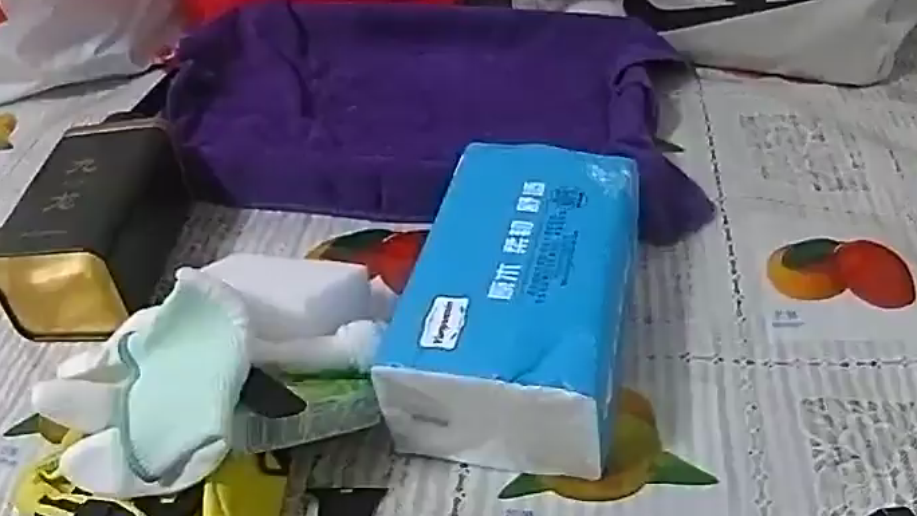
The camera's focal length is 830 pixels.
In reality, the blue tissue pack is 8.9 cm wide.
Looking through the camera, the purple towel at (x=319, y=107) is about 56.0 cm away.
